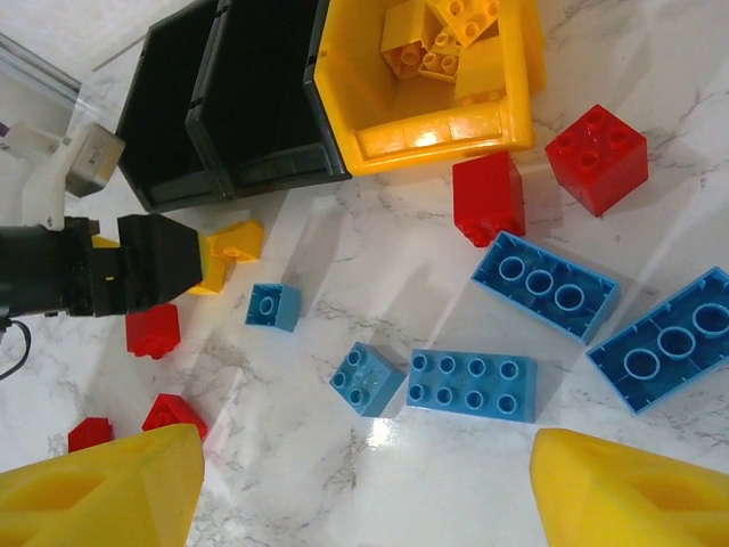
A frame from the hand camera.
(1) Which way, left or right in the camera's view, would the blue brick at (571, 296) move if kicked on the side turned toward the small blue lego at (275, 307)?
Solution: right
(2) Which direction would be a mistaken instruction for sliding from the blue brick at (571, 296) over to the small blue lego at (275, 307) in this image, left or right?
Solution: right
